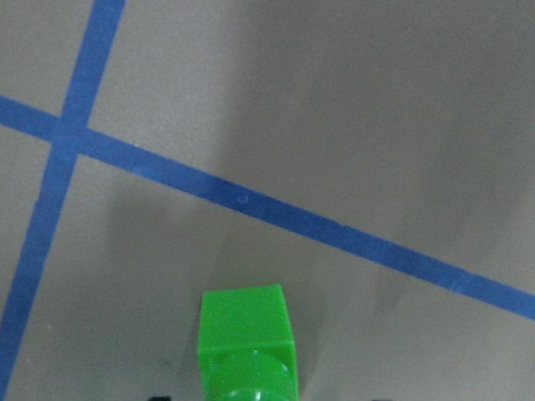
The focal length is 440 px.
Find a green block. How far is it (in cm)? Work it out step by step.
Pixel: (246, 349)
Edge pixels: (197, 351), (293, 344)
Span in pixels = √((293 − 197)² + (351 − 344)²) = 96 px
Physical span ≈ 3.1 cm
Depth = focal length × physical span / span in pixels = 440 × 3.1 / 96 = 14.2 cm
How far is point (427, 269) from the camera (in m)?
0.171
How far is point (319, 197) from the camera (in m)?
0.163
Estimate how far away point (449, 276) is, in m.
0.172
